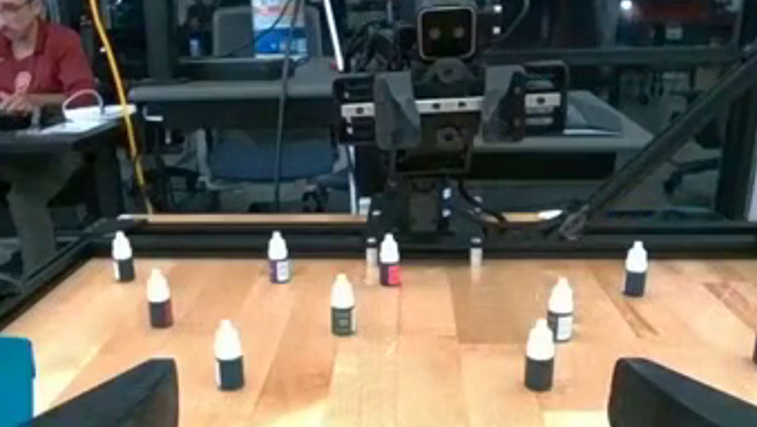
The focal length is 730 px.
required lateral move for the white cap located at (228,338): left
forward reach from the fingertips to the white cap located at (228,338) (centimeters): 36
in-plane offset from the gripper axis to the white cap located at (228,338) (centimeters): left by 9, down by 17
